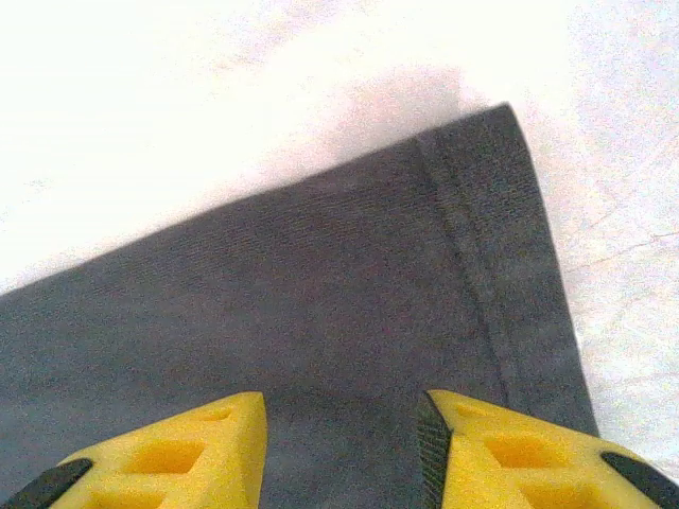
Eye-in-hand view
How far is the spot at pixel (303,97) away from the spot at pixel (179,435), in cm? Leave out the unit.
8.6
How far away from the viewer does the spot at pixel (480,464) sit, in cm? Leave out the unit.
6.0
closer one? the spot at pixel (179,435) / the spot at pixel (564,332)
spot at pixel (179,435)
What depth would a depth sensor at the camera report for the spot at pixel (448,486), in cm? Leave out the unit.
7.1
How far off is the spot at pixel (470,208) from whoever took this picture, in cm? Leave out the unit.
11.3
